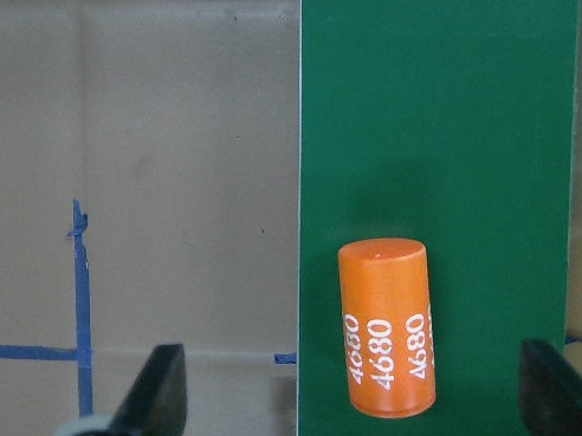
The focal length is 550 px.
Input: What distance is the orange cylinder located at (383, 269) from the camera at? Tell me briefly.
Output: Depth: 26.4 centimeters.
Input: how far left-right is the orange cylinder relative to the hand
Tell me briefly.
Output: Just about 2.4 centimeters to the right.
